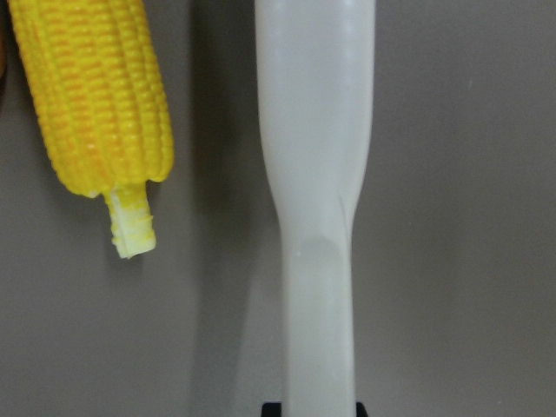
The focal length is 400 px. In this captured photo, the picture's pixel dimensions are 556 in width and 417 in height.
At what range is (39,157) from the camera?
0.191 meters

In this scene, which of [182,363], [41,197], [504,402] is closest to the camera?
[41,197]

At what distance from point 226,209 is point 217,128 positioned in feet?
0.137

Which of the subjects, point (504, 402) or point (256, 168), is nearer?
point (256, 168)

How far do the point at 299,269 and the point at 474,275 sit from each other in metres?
0.153

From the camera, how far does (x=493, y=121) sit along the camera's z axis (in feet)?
0.727

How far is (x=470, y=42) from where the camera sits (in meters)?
0.212

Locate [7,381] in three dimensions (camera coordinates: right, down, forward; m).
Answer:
(-0.141, 0.091, 0.208)

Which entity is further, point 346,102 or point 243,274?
point 243,274

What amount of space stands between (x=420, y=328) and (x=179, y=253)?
0.484 feet

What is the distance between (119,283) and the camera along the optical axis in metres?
0.207

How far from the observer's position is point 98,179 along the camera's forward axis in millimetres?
161

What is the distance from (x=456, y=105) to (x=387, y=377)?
0.162 metres

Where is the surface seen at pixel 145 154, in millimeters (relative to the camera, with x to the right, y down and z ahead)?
(-55, -22, 164)

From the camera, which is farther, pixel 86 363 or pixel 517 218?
pixel 517 218

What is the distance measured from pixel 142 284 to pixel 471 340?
196mm

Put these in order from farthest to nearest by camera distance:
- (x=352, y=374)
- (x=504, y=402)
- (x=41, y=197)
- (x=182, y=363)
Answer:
(x=504, y=402) > (x=182, y=363) > (x=41, y=197) > (x=352, y=374)

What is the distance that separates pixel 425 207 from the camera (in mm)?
225

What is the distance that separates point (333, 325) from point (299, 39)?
95 mm

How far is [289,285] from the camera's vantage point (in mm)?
134

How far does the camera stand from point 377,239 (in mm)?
225

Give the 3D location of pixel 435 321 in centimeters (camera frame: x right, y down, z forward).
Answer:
(9.3, 6.8, 23.9)

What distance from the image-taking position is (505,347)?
0.819 feet
